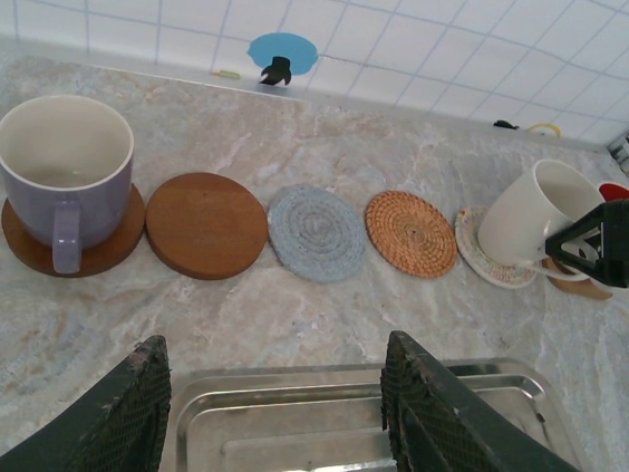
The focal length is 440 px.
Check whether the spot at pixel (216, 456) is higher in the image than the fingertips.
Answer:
no
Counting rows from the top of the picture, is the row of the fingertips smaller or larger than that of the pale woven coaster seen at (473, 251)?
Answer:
larger
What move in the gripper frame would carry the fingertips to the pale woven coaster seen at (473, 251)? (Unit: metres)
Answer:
0.216 to the right, then 0.187 down, then 0.326 forward
